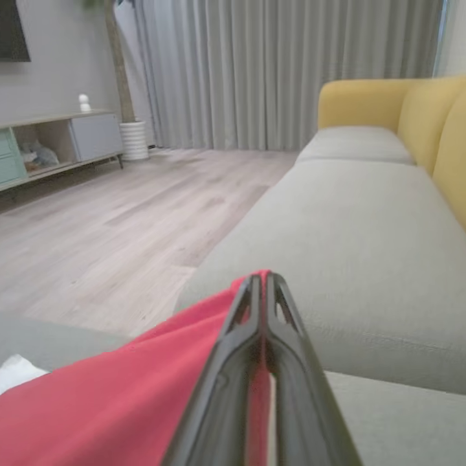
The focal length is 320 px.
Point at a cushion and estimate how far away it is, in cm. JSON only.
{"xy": [355, 146], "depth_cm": 161.7}
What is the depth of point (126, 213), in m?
1.859
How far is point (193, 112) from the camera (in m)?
3.519
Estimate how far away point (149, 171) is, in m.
2.748
